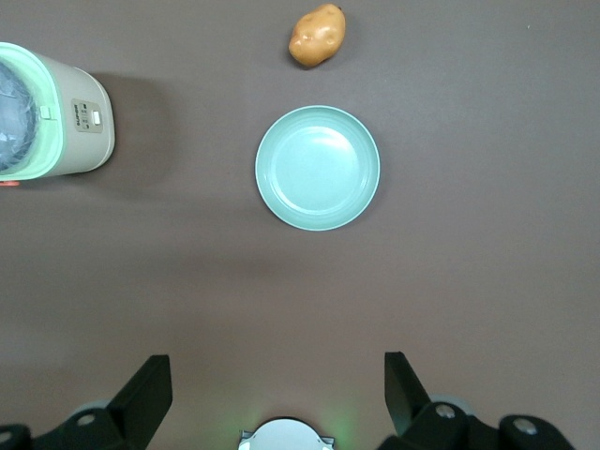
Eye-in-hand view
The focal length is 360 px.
<question>What depth would a depth sensor at the camera report for point (587, 113)? Answer in a sentence.</question>
<answer>The distance between the camera and point (587, 113) comes out to 56.5 centimetres.</answer>
<question>What's the distance to point (328, 361) from the camera position? Answer in a sentence.</question>
<answer>In camera coordinates, point (328, 361) has a depth of 66.7 centimetres.</answer>
<question>need distance point (440, 332) to point (587, 113)
Answer in a sentence.</question>
<answer>Between point (440, 332) and point (587, 113), the distance is 42.9 centimetres.</answer>
<question>For the log: distance between point (211, 85) and point (328, 361)? Answer in a sentence.</question>
<answer>The 3D distance between point (211, 85) and point (328, 361) comes to 52.0 centimetres.</answer>
<question>What's the camera depth reading for point (304, 154)? Answer in a sentence.</question>
<answer>From the lens, point (304, 154) is about 58.0 centimetres away.</answer>
